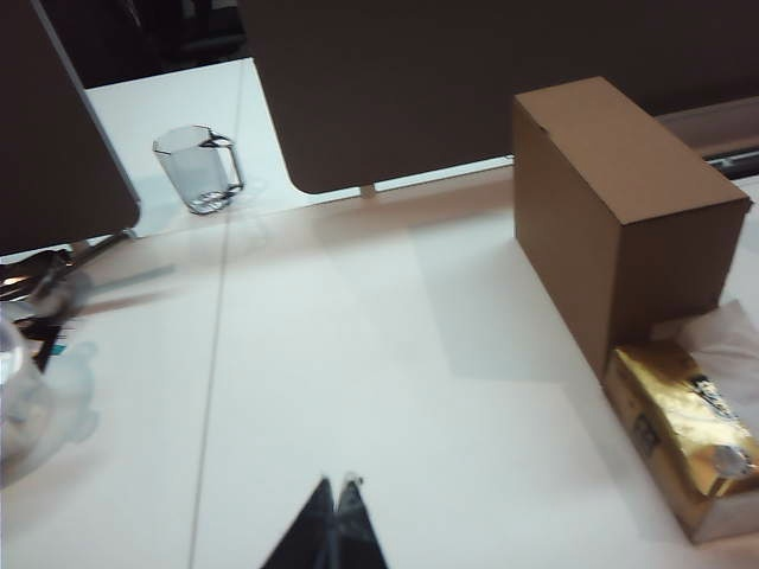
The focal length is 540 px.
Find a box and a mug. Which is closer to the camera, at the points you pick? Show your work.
Box: pixel (623, 213), depth ~ 37.0 cm
Mug: pixel (199, 170), depth ~ 74.0 cm
Comparison: 37.0 < 74.0
Closer to the camera: box
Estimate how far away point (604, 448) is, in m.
0.43
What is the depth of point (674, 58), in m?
0.69
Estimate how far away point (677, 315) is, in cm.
42.6
